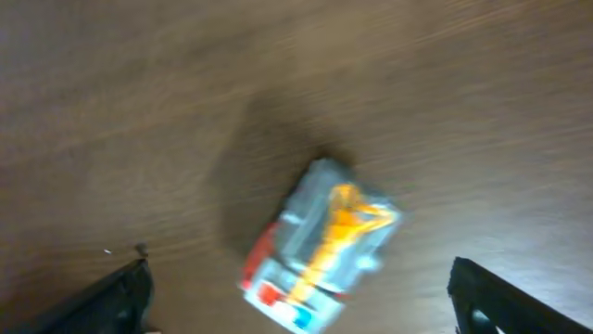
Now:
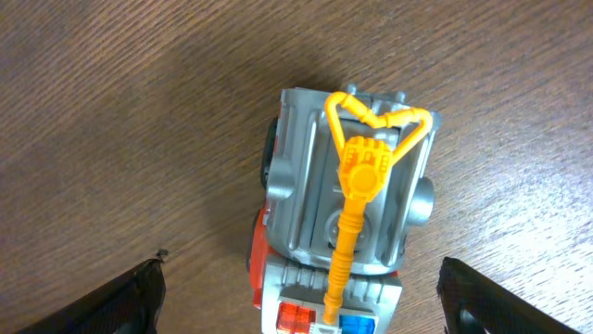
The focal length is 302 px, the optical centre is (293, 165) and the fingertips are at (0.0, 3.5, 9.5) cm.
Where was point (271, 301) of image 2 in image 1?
[257, 280]
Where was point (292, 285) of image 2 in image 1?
[274, 275]
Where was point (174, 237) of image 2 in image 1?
[196, 224]
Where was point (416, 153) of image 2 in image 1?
[380, 232]
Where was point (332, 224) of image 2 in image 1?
[312, 250]
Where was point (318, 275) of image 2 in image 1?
[293, 275]
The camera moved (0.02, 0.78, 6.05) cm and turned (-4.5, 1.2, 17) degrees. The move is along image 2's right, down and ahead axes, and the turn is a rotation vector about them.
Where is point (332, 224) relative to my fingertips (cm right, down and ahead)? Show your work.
Match in image 1: (312, 250)
Lens distortion: small
With the camera's turn undone = (312, 250) rotated by (4.5, -1.2, -17) degrees = (326, 217)
Shift in y = 217 - 224 = -7 px, too small to triangulate
Depth: about 9.9 cm
Right of the camera = (x - centre x) * depth / focal length = (332 - 293) * 9.9 / 302 = 1.3 cm
Down from the camera = (y - centre y) * depth / focal length = (224 - 165) * 9.9 / 302 = 1.9 cm
From the fingertips = (right, down, depth) - fingertips = (1.3, 1.9, 9.9) - (0.0, 3.5, 9.5) = (1.3, -1.6, 0.4) cm
Between the fingers? maybe
